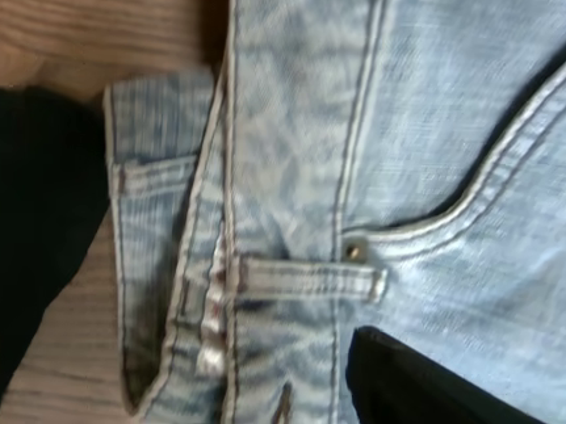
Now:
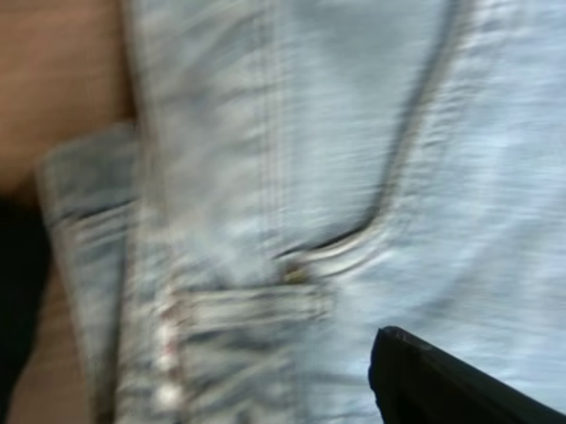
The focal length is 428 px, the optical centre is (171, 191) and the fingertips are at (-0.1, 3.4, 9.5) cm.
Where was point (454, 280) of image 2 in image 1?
[527, 282]
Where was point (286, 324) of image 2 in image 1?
[339, 303]
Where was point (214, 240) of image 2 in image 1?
[279, 207]
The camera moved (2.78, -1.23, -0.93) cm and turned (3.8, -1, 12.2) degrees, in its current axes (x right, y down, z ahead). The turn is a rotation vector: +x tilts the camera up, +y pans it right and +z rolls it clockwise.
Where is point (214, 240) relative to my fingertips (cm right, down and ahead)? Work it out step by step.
In image 1: (279, 207)
Lens distortion: small
With the camera's turn undone = (279, 207) rotated by (-3.8, 1, -12.2) degrees = (291, 211)
Disparity in x = 291 - 214 = 77 px
Pixels from centre = 291 - 171 = 120 px
Depth = (focal length * move right - pixels from centre * move ahead) / disparity = (428 * 2.78 - 120 * (-0.93)) / 77 = (1189.84 - (-111.6)) / 77 = 1301.44 / 77 = 16.9 cm
Right of the camera = (x - centre x) * depth / focal length = (214 - 171) * 16.9 / 428 = 1.7 cm
Down from the camera = (y - centre y) * depth / focal length = (240 - 191) * 16.9 / 428 = 1.9 cm
Offset = (right, down, depth) - fingertips = (1.7, 1.9, 16.9) - (-0.1, 3.4, 9.5) = (1.8, -1.5, 7.4) cm
If I closed now, would that point be between the fingertips? no
